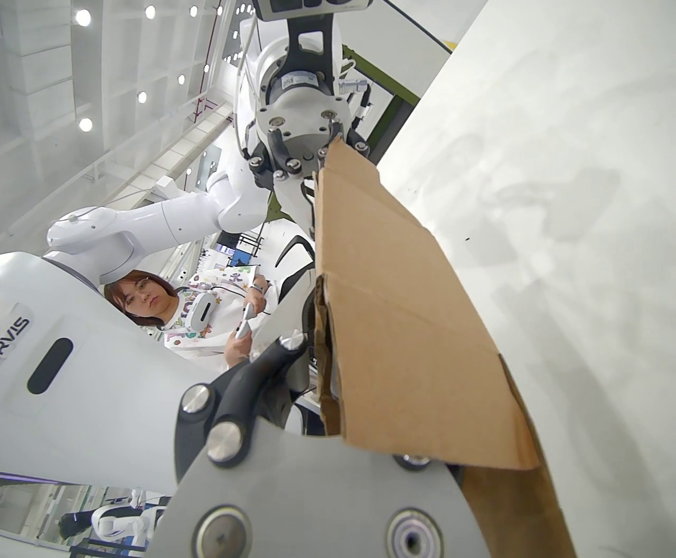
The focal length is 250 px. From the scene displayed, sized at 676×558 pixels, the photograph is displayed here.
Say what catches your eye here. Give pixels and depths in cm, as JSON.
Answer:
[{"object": "carton", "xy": [402, 326], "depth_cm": 7.7}]

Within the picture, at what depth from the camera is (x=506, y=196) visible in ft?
0.84

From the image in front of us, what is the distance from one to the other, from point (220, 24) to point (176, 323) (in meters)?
7.12

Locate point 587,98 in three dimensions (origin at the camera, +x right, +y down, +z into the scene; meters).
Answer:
(0.229, -0.150, 0.202)

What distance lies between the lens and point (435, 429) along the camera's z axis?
61mm

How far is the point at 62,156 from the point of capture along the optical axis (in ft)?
11.76

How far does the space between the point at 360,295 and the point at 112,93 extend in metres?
5.97

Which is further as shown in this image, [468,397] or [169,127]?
[169,127]

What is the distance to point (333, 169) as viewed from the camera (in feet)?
0.42

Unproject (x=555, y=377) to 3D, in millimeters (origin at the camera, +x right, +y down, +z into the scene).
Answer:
(160, 81, 169)

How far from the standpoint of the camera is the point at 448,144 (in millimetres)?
370

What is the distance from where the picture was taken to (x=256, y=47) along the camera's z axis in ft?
0.76

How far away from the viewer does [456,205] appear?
319 mm

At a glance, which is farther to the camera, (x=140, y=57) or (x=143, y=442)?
(x=140, y=57)

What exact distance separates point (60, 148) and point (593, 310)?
5802 millimetres

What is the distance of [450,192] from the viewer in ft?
1.11

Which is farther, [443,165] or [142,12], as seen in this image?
[142,12]

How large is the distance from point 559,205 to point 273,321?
252mm
